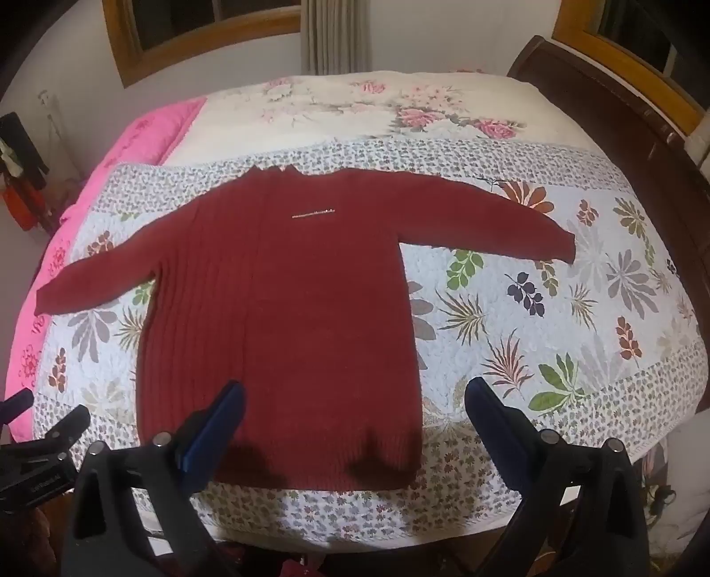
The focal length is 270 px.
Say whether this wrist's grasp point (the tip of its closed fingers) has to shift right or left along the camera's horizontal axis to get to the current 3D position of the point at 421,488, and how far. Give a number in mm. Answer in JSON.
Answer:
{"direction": "right", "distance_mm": 89}

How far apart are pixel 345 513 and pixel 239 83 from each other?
2.063 meters

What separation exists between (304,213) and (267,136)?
13.73 inches

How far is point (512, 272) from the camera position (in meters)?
0.436

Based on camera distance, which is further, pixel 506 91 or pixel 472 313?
pixel 506 91

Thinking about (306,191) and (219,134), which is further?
(219,134)

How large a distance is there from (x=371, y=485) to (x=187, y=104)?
4.484ft

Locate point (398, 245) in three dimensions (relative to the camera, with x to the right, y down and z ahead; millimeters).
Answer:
(74, -98, 458)

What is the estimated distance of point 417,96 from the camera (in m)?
0.727

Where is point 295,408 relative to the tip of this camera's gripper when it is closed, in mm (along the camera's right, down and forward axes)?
(-83, 107, 216)

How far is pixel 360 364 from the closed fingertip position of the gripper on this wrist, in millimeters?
249

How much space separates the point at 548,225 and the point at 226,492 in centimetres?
76.0

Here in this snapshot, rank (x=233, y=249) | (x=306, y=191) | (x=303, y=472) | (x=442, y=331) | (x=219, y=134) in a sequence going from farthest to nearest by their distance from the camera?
(x=219, y=134) → (x=306, y=191) → (x=233, y=249) → (x=442, y=331) → (x=303, y=472)

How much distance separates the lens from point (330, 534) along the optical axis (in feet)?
0.922

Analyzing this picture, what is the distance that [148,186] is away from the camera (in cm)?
52.5

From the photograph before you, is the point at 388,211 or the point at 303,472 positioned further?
the point at 388,211

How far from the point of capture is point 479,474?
0.977 ft

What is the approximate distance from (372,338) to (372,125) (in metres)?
0.593

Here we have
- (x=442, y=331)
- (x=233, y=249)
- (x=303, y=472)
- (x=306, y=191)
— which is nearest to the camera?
(x=303, y=472)

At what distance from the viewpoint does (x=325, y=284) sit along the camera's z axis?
16.89 inches

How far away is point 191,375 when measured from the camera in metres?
0.355

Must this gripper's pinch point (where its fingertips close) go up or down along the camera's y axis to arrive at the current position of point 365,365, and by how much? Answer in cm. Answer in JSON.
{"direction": "down", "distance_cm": 5.2}

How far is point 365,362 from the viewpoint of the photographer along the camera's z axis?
1.230ft

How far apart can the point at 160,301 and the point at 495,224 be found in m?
0.644

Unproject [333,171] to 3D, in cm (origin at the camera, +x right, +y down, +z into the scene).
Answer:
(-4.6, -28.2, 54.4)

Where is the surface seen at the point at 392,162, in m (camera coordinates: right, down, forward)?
(0.079, -0.300, 0.528)

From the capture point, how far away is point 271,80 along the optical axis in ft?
2.749
